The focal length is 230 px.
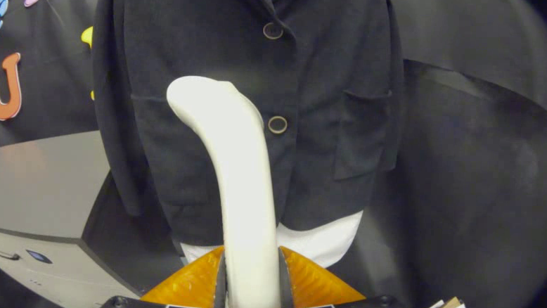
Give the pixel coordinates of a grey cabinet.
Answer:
(33,204)

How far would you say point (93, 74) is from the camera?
0.19 m

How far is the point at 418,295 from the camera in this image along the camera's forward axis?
567 millimetres

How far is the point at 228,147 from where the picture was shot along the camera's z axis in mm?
130

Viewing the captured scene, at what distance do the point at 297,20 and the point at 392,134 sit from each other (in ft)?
0.91

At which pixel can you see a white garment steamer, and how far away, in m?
(240, 183), 0.126 m

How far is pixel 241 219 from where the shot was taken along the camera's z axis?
0.393ft

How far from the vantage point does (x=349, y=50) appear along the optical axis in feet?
0.83

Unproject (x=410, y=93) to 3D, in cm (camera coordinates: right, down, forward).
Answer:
(38.0, -19.1, 52.1)

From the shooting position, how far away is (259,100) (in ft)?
0.80

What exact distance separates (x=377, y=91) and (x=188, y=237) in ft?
1.18

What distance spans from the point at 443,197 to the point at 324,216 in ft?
1.37

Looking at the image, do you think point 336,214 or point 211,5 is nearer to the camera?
point 211,5

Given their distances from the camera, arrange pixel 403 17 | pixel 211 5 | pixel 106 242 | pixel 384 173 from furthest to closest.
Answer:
pixel 384 173
pixel 403 17
pixel 106 242
pixel 211 5

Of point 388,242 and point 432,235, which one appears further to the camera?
point 388,242

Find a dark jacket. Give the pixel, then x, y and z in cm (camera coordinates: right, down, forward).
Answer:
(223,57), at (-5.0, -11.4, 20.9)

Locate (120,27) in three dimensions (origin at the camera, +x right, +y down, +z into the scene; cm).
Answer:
(-16.8, -16.8, 16.9)

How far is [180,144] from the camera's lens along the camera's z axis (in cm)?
23.4

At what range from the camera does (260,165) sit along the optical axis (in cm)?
13.4

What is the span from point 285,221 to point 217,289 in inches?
9.70
